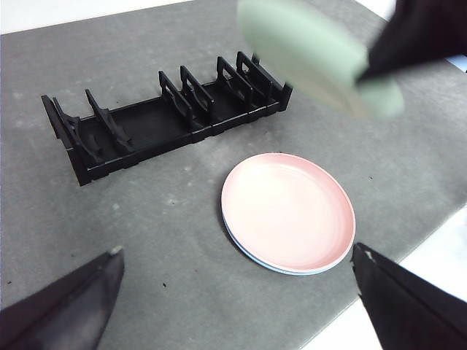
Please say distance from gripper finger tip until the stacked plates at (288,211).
Approx. 39.3 centimeters.

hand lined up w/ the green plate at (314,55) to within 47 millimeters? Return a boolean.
False

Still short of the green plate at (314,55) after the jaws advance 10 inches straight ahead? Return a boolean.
False

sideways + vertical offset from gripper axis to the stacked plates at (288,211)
7.5 centimeters right, 15.8 centimeters down.

